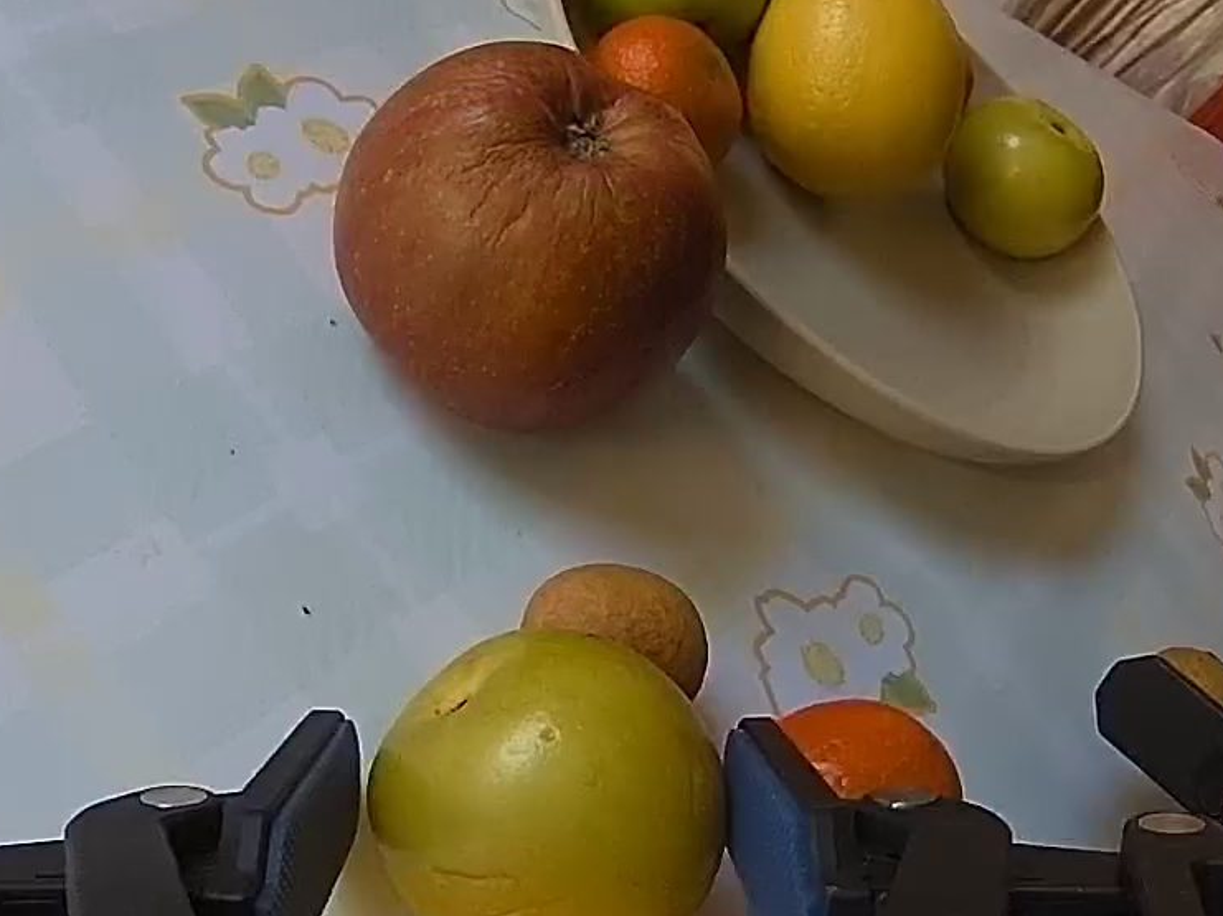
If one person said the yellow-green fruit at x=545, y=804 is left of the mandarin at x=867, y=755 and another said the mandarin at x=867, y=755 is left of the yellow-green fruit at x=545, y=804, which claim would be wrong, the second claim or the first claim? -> The second claim.
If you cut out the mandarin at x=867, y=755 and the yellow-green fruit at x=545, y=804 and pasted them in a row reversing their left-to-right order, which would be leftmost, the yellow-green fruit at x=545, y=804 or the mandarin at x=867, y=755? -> The mandarin.
